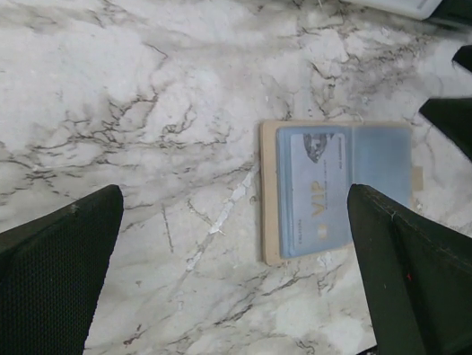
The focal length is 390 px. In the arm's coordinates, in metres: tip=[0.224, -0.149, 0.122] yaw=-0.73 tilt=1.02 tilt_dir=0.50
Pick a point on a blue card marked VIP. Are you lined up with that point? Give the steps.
Blue card marked VIP: at (313, 194)
Going straight down, the gripper lands at: (155, 181)
Offset right in the image ≈ 0.117 m
Offset up in the image ≈ -0.012 m
Image right, in the arm's axes = (cos(yaw), sin(yaw)) = (cos(-0.73), sin(-0.73)) = (0.745, -0.667)
Image up, in the arm's axes = (-sin(yaw), cos(yaw)) = (0.667, 0.745)
Move = offset right · image right + offset up · image up = 0.117 · (0.745, -0.667) + (-0.012) · (0.667, 0.745) = (0.079, -0.087) m
New position = tip + move = (0.224, -0.149) + (0.079, -0.087) = (0.303, -0.236) m
Length of the move = √(0.079² + (-0.087)²) = 0.118 m
Lined up (within 0.02 m)? 0.118 ≥ 0.02, so no
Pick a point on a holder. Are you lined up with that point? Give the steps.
Holder: at (337, 188)
Going straight down, the gripper lands at: (155, 181)
Offset right in the image ≈ 0.141 m
Offset up in the image ≈ -0.008 m
Image right, in the arm's axes = (cos(yaw), sin(yaw)) = (cos(-0.73), sin(-0.73)) = (0.745, -0.667)
Image up, in the arm's axes = (-sin(yaw), cos(yaw)) = (0.667, 0.745)
Move = offset right · image right + offset up · image up = 0.141 · (0.745, -0.667) + (-0.008) · (0.667, 0.745) = (0.100, -0.100) m
New position = tip + move = (0.224, -0.149) + (0.100, -0.100) = (0.324, -0.249) m
Length of the move = √(0.100² + (-0.100)²) = 0.141 m
Lined up (within 0.02 m)? 0.141 ≥ 0.02, so no
